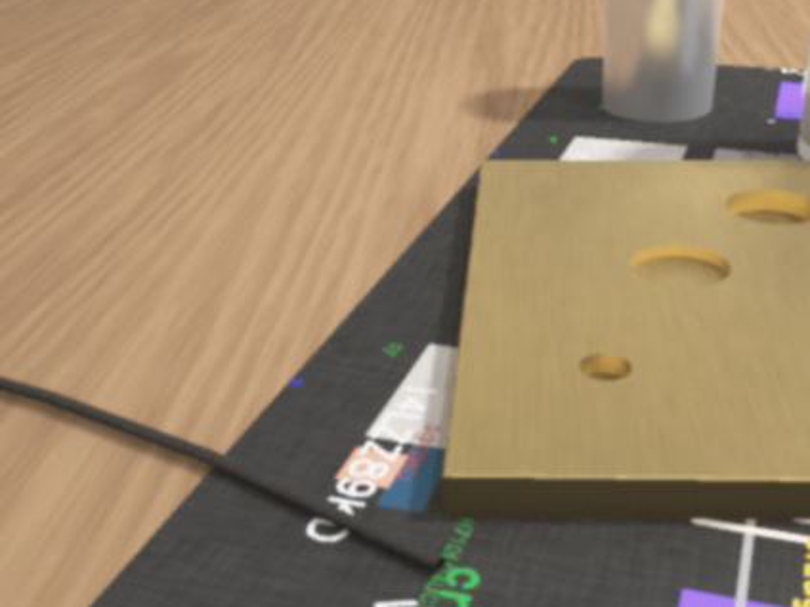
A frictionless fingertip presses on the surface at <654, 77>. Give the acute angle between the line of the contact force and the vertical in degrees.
89
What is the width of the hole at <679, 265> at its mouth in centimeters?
3
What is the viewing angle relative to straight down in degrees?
63
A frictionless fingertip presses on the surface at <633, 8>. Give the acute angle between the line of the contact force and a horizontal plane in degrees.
1
